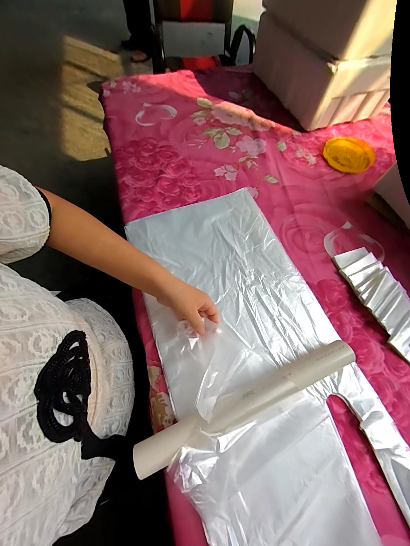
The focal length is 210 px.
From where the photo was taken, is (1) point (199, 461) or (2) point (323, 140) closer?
(1) point (199, 461)

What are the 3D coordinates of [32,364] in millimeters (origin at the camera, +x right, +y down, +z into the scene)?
(-154, 82, 184)

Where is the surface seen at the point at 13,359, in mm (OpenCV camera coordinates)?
(-162, 74, 175)

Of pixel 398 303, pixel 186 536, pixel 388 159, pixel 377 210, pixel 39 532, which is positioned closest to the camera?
pixel 39 532

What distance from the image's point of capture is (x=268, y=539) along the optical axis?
26.8 centimetres

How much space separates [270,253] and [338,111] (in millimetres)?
494

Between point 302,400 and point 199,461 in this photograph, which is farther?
point 302,400

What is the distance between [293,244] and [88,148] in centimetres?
164.8

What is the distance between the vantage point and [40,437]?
6.87 inches

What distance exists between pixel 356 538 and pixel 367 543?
1.1cm

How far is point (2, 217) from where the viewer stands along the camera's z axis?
8.30 inches

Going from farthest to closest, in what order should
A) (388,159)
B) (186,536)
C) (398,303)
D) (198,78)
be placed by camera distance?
(198,78) → (388,159) → (398,303) → (186,536)

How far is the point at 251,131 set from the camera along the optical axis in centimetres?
60.9

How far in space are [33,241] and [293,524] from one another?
1.610 ft

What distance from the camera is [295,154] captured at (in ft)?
1.89

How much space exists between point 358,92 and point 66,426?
896 mm

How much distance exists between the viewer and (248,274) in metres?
0.43

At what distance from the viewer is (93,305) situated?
0.43 meters

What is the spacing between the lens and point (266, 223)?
479 millimetres

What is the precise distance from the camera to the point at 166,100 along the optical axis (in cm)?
66.8

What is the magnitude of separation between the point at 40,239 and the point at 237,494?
42.6 centimetres

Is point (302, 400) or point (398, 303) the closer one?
point (302, 400)

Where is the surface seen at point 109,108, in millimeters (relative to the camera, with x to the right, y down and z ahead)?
(-307, -529, 664)
